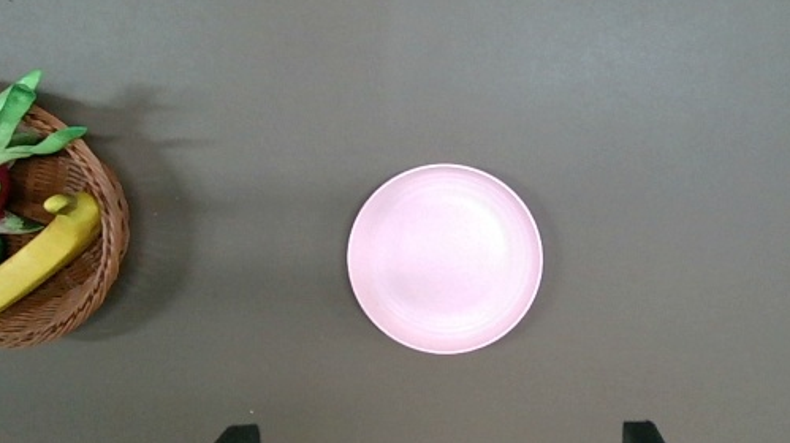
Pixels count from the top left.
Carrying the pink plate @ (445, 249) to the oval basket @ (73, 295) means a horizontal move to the left in the frame.
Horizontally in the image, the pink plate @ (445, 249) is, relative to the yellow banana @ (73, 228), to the right.
